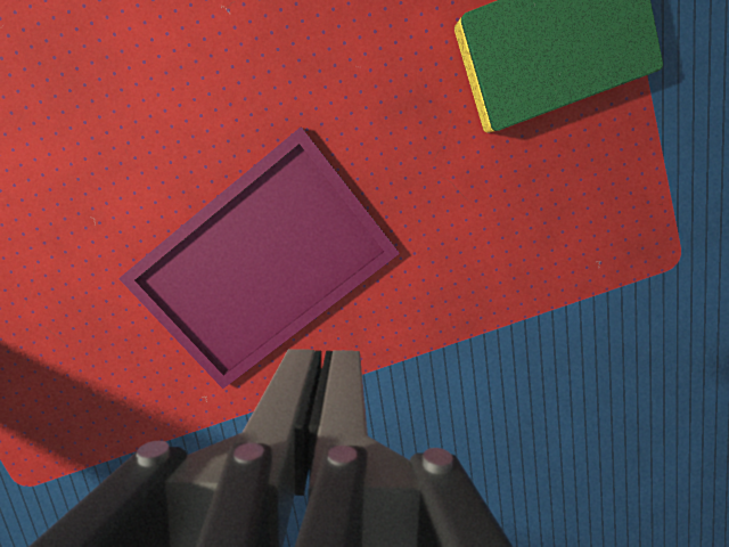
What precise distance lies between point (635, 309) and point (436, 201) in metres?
0.179

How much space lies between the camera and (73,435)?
37.3cm

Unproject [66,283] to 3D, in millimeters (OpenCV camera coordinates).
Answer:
(-220, 7, 345)

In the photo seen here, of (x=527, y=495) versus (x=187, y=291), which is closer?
(x=187, y=291)

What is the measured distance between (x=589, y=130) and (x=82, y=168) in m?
0.358

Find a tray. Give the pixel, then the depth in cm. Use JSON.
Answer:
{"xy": [261, 260], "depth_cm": 34.2}

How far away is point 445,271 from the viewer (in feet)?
1.154

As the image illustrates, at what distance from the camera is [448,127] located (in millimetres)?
328

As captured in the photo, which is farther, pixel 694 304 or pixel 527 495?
pixel 527 495

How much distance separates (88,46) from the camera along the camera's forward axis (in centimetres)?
31.0

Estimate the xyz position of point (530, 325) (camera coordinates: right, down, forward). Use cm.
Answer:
(12.9, 4.0, 36.3)

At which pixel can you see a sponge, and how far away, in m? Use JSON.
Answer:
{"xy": [553, 54], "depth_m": 0.295}

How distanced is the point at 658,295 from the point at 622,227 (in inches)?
2.52

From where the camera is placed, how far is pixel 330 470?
0.070 metres

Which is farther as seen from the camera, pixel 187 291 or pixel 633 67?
pixel 187 291

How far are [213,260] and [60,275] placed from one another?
11.4 centimetres

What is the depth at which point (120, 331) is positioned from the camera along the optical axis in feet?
1.164

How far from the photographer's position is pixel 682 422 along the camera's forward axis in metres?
0.387

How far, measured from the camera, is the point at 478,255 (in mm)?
350
